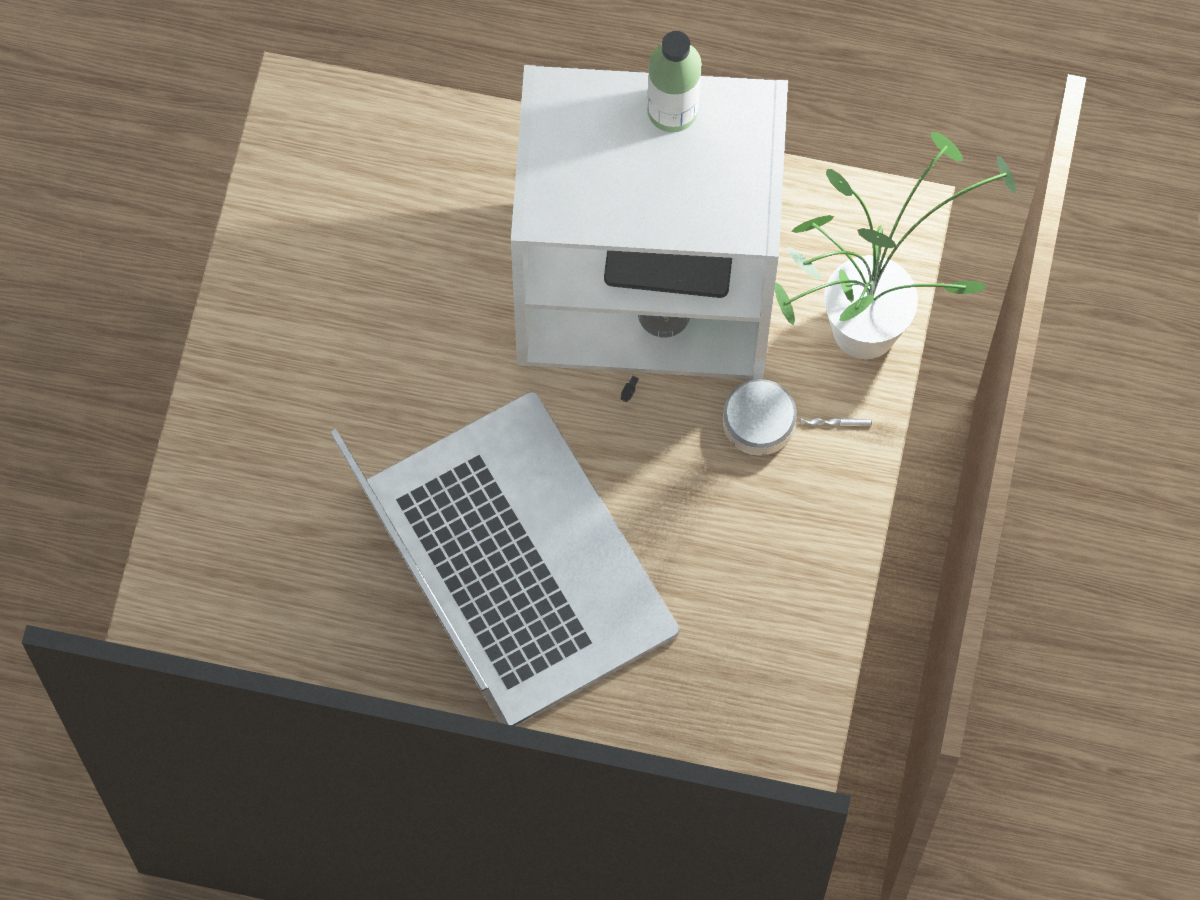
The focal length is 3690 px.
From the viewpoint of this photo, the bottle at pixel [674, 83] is 3.91 m away.
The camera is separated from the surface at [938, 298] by 5.10 m.
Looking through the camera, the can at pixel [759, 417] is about 4.28 m away.
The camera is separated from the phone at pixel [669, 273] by 4.15 m.
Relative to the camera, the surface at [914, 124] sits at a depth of 5.19 m.
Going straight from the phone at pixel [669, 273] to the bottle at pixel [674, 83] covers 0.31 m.
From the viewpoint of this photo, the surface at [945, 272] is 5.11 m away.
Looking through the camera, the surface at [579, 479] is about 4.27 m away.
